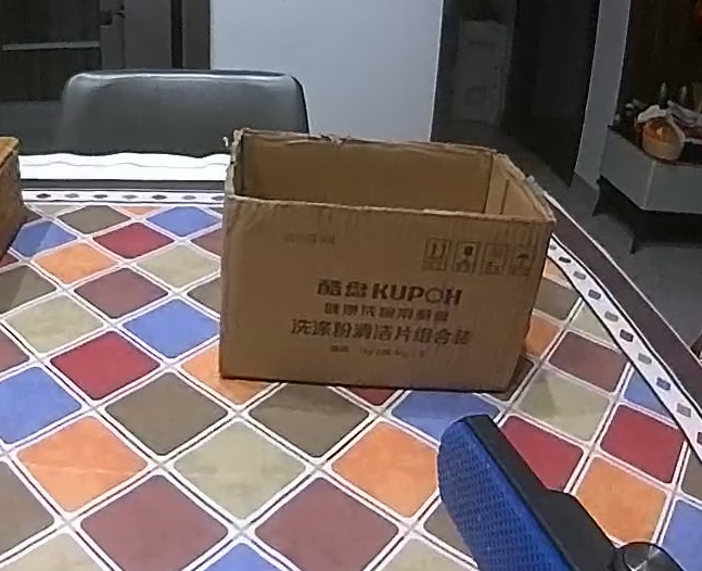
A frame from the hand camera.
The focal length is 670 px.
<question>From the camera's point of view, which is nearer: pixel (180, 11) or pixel (138, 253)?</question>
<answer>pixel (138, 253)</answer>
<question>Which is closer: pixel (697, 108), pixel (133, 304)?</question>
<answer>pixel (133, 304)</answer>
<question>is the camera less than 100cm away from pixel (246, 60)</question>
<answer>No.</answer>
<question>Depth reading at pixel (541, 174), in centimeters?</question>
<answer>324</answer>
<question>From the camera's point of view, is pixel (385, 300) more than 20cm away?</question>
<answer>Yes.</answer>
